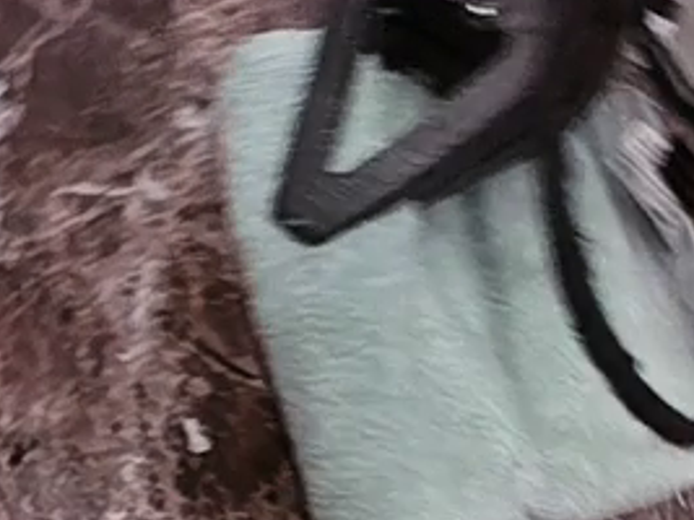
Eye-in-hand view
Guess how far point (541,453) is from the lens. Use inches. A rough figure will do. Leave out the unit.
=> 9
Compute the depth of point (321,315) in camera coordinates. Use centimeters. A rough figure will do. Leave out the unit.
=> 21
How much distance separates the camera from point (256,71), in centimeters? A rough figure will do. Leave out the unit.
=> 24
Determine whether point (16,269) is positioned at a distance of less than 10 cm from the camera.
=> no
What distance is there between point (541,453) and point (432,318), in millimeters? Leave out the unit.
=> 45
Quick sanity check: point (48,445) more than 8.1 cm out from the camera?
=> yes
